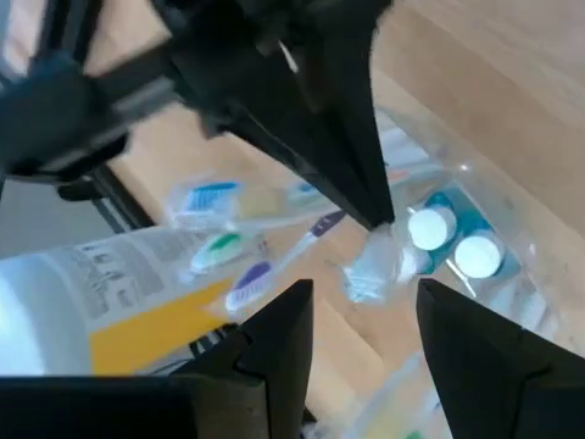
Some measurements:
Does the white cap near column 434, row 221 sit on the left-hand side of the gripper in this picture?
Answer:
No.
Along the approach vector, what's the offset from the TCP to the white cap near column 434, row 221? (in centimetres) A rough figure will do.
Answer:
About 10 centimetres.
